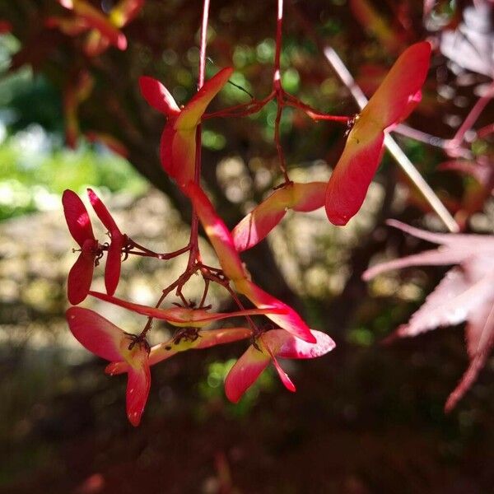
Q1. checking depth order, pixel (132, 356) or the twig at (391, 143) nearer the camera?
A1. Looks like pixel (132, 356).

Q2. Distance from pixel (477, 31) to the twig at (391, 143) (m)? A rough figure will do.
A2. The distance is about 0.08 meters.

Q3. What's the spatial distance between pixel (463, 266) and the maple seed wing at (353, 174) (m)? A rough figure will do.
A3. About 0.09 meters apart.

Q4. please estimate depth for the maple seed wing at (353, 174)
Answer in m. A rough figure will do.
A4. The maple seed wing at (353, 174) sits about 0.14 meters away.

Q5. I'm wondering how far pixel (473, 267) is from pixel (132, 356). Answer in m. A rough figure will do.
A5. They're about 0.10 meters apart.

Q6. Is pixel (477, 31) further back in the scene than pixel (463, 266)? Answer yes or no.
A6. Yes.

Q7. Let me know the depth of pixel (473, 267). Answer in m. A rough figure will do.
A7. Depth: 0.23 meters.

